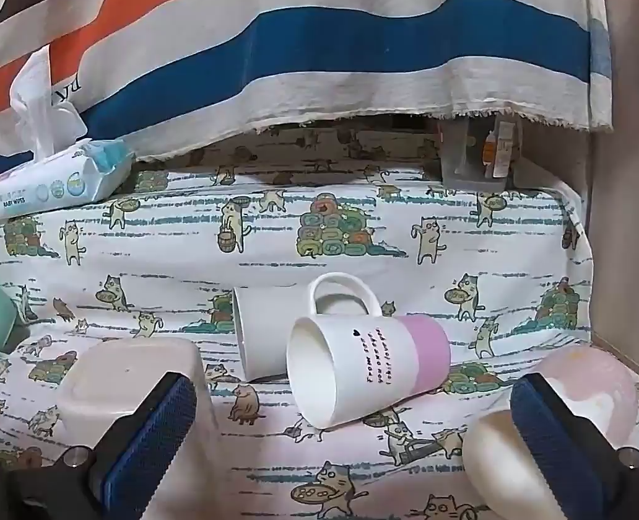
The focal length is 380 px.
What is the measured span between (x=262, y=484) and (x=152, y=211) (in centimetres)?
28.5

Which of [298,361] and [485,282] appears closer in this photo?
[298,361]

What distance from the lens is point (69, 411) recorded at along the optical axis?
0.118 m

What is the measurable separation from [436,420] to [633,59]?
15.79 inches

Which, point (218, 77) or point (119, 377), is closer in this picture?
point (119, 377)

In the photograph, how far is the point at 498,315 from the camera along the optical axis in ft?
1.288

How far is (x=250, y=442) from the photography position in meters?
0.239

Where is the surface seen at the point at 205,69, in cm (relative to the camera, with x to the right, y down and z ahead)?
(-12.8, -20.6, 36.5)

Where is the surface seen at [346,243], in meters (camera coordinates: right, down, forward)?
(0.026, -0.016, 0.374)

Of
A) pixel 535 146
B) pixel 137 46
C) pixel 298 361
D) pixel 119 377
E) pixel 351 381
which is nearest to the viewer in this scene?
pixel 119 377

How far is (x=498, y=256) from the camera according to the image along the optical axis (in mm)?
385

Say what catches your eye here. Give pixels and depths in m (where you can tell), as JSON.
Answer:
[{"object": "square cream plastic cup", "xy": [132, 393], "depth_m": 0.130}, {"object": "pale pink rounded cup", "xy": [610, 390]}]

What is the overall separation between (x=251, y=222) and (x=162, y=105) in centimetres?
18.8

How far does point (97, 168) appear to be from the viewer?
0.358 metres

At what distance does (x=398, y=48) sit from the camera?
0.351 meters

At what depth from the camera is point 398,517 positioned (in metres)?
0.169

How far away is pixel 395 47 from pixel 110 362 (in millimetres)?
378

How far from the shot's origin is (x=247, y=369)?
0.949ft
